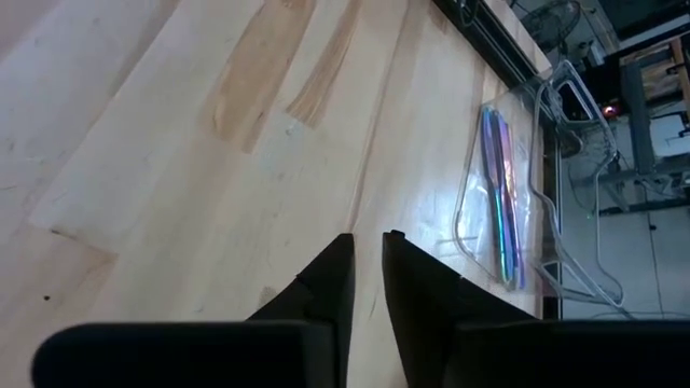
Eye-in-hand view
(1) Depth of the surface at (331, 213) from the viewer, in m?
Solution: 0.28
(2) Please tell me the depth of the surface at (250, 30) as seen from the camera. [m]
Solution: 0.27
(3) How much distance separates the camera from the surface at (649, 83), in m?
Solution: 2.84
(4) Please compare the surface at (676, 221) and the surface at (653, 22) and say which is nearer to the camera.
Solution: surface at (676, 221)
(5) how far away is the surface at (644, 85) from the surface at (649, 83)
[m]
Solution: 0.04
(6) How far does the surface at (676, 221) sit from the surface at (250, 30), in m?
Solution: 4.10
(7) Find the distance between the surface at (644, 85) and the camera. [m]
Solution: 2.86
